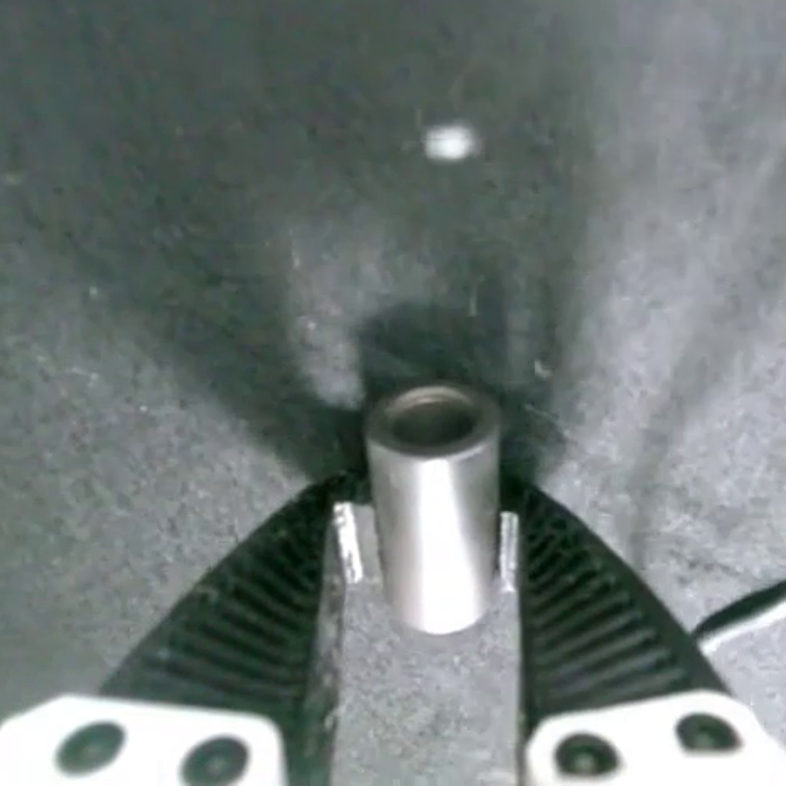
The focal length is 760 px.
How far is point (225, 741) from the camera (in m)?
0.07
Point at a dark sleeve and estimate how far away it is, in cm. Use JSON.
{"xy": [429, 500], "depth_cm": 11.1}
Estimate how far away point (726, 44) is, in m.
0.09
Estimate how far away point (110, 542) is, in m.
0.15
